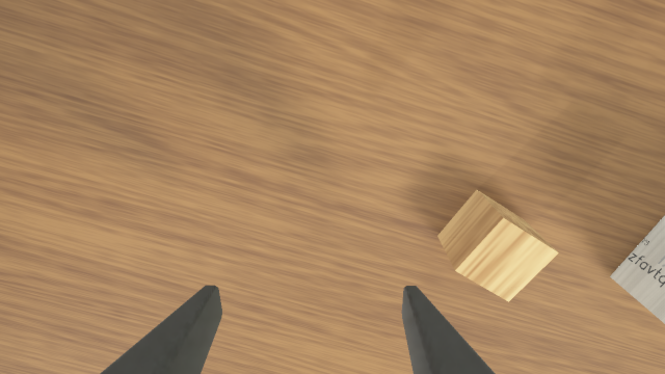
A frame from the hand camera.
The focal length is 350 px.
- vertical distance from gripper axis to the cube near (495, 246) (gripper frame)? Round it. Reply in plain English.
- About 1 centimeter up.
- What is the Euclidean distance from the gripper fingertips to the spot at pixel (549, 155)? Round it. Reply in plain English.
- My estimate: 11 centimeters.
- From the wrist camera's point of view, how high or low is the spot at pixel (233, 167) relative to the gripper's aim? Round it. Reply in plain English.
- About 3 centimeters up.
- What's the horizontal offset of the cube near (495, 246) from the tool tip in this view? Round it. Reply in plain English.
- Probably 7 centimeters right.
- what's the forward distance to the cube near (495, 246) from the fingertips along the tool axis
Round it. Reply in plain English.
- The cube near (495, 246): 2 centimeters.
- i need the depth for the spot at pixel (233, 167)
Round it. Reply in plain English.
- Somewhere near 15 centimeters.
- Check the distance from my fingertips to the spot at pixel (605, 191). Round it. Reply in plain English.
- Around 13 centimeters to the spot at pixel (605, 191).
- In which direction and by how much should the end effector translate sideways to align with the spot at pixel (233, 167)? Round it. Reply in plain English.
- Maybe 4 centimeters left.
